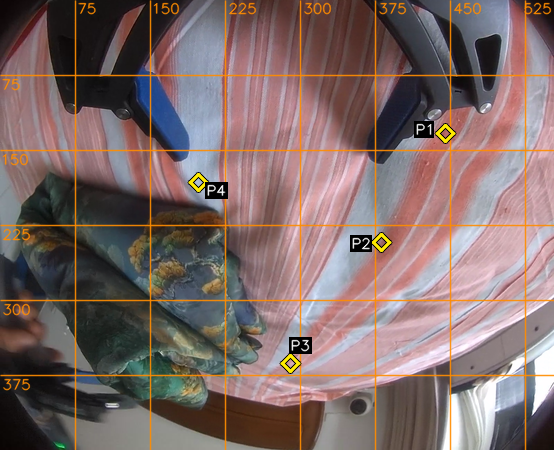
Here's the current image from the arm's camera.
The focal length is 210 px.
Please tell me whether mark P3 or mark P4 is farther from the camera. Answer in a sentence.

The farther one is mark P3.

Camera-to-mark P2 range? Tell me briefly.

Looks like 131 millimeters.

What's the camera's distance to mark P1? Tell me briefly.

77 millimeters.

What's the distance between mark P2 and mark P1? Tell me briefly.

Straight line: 81 millimeters.

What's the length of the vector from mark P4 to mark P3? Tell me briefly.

Around 398 millimeters.

